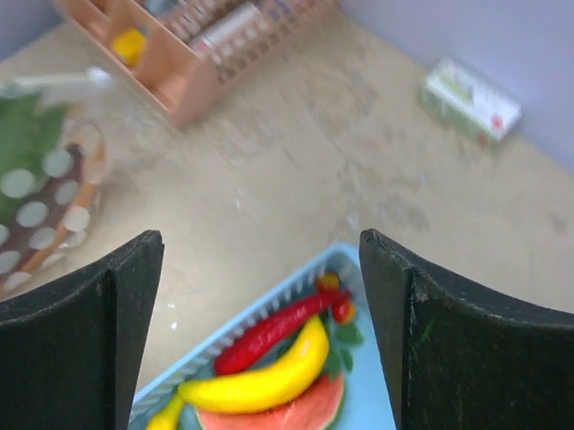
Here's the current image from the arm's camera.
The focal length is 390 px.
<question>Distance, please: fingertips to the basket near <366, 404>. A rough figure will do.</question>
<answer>Estimated at 324 mm.</answer>
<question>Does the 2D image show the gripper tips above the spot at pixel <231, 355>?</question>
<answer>Yes.</answer>
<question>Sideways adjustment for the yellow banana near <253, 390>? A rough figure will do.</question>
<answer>Roughly 8 mm to the left.</answer>
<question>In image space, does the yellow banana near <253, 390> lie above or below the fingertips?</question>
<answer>The yellow banana near <253, 390> appears below the fingertips in the photo.</answer>
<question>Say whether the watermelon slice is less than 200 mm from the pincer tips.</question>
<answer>No</answer>
